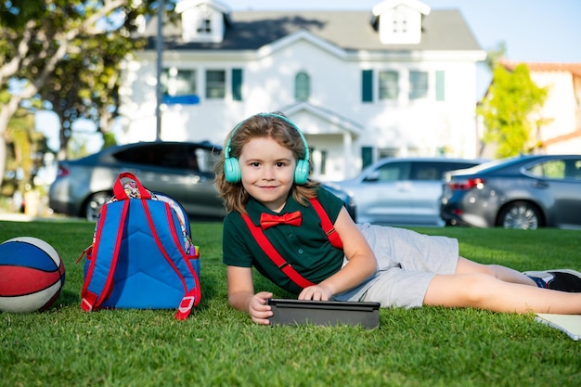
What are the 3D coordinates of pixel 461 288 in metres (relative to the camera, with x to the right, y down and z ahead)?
(0.92, 0.51, 3.55)

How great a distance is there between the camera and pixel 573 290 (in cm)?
389

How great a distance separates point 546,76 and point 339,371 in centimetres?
3658

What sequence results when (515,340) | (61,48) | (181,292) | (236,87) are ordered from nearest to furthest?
1. (515,340)
2. (181,292)
3. (61,48)
4. (236,87)

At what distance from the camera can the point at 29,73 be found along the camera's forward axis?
25.6 metres

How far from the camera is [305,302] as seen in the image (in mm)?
3137

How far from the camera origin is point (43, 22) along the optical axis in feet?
70.9

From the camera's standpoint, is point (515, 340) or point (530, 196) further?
point (530, 196)

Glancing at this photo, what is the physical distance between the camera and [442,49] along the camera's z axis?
26250 mm

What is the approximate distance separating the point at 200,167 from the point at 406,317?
34.7ft

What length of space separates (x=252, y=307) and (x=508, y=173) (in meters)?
9.98

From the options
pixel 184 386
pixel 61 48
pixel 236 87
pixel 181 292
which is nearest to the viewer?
pixel 184 386

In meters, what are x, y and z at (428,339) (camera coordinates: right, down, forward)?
(0.60, 0.64, 2.90)

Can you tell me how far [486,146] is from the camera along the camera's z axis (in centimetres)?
3875

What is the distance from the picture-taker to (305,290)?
10.7 ft

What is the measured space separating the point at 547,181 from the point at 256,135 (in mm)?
9932

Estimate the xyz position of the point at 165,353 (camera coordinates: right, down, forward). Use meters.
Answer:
(-0.50, 0.64, 2.66)

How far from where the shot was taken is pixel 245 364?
250 cm

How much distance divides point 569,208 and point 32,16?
15722 millimetres

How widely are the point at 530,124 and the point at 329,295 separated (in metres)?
27.3

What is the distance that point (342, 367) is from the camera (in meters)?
2.45

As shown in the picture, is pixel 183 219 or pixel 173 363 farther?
pixel 183 219

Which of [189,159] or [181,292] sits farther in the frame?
[189,159]
